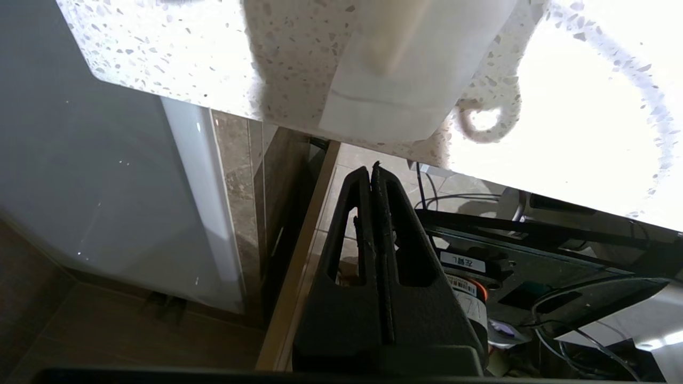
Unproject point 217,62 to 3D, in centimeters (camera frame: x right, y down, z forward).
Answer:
(-6.2, -6.7, 17.4)

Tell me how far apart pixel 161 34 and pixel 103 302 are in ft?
4.909

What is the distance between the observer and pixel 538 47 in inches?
5.39

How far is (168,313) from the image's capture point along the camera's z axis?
51.33 inches

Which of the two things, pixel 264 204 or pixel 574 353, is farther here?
pixel 264 204

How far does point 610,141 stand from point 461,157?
0.067 meters

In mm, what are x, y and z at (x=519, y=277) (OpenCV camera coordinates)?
(158, 72, 307)

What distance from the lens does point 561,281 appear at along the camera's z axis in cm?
30.0

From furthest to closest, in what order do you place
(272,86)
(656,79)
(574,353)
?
1. (574,353)
2. (272,86)
3. (656,79)

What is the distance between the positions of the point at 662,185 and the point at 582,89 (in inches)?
3.09

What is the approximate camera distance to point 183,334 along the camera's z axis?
1264 millimetres

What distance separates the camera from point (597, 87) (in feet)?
0.472

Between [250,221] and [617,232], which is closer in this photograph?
[617,232]

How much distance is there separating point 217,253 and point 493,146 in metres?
0.784

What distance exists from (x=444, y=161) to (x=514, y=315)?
0.836 ft

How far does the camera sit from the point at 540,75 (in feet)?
0.476

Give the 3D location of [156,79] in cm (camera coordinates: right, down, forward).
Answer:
(-10.3, -6.4, 19.2)

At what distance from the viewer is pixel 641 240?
0.972 feet

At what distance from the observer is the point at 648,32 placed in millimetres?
125

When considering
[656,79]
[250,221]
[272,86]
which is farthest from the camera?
[250,221]

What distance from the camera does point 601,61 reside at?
136mm

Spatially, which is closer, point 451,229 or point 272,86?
point 272,86

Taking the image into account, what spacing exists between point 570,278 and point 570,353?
7.39 inches
